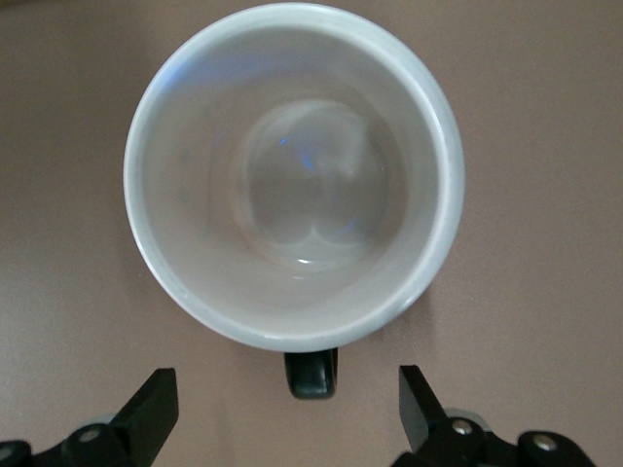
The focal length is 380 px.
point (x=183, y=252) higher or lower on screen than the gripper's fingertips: higher
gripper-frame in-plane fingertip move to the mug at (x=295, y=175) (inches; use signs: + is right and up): [0.1, 3.4]
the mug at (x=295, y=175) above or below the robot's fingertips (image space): above
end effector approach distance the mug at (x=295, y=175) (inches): 1.4
